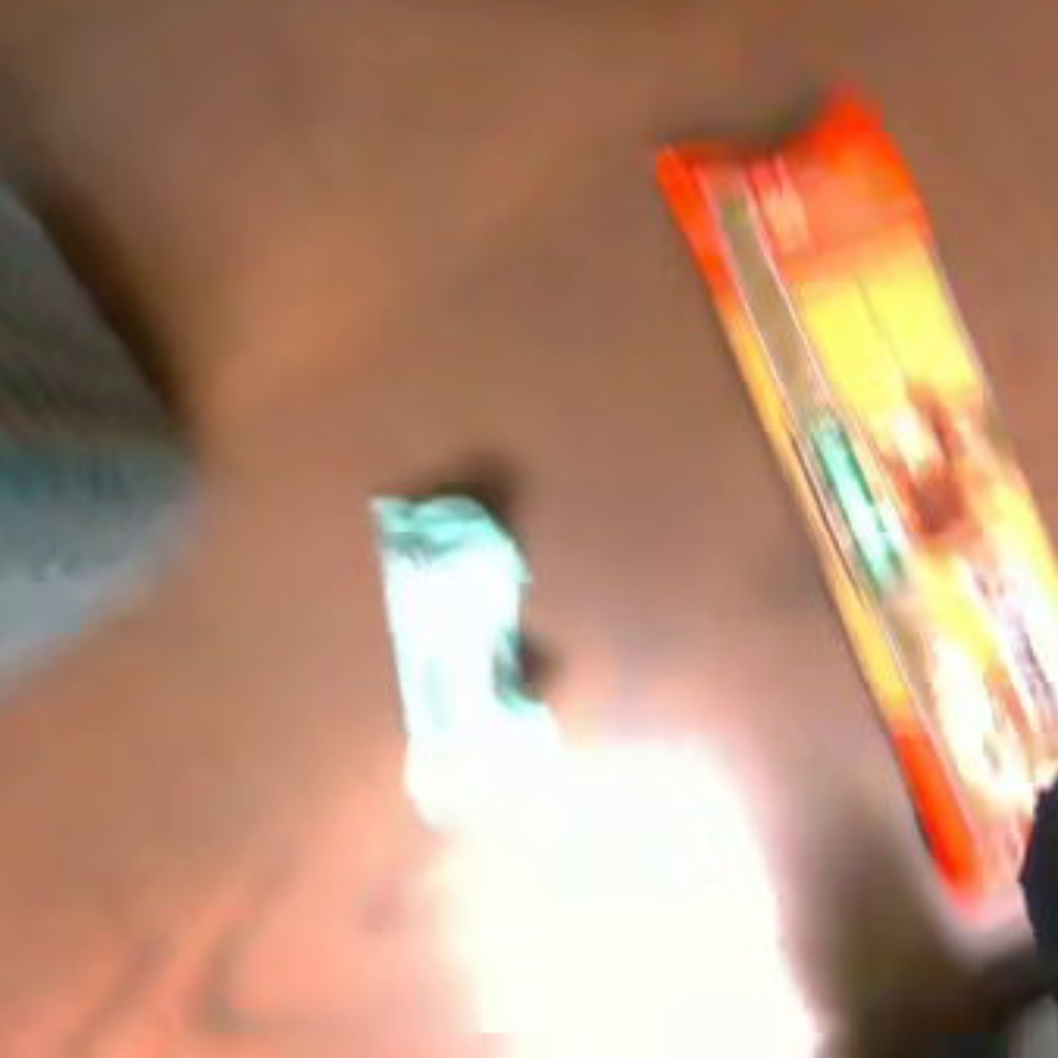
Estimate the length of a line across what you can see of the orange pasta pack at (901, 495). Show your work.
Real size ≈ 8.0 cm
Edges: (809, 533), (1009, 452)
Apparent size = √((1009 − 809)² + (533 − 452)²) = 216 px
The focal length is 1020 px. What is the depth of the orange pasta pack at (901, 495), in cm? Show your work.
Distance from the camera = focal length × real size / apparent size = 1020 × 8.0 / 216 = 37.8 cm
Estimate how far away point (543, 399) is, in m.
0.44
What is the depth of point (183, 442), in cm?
47.0
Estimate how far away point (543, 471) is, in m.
0.44
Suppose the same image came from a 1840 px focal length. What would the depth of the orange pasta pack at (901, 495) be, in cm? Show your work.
Distance from the camera = focal length × real size / apparent size = 1840 × 8.0 / 216 = 68.1 cm
